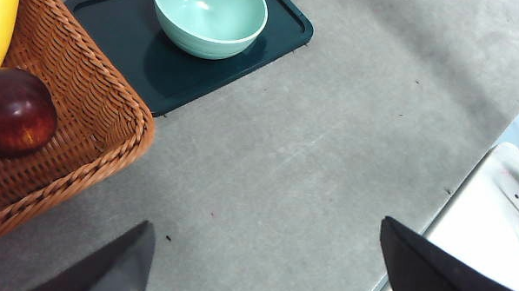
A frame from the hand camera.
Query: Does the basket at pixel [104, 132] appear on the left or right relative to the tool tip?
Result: left
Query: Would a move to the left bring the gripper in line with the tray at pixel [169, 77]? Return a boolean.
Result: true
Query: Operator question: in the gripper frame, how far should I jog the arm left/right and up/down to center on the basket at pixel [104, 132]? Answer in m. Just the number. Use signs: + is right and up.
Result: [-0.143, -0.046]
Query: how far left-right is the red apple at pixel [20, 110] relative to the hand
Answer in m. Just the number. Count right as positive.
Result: -0.178
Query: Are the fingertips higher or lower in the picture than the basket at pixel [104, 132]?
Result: lower
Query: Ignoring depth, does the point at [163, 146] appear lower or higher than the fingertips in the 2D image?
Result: higher
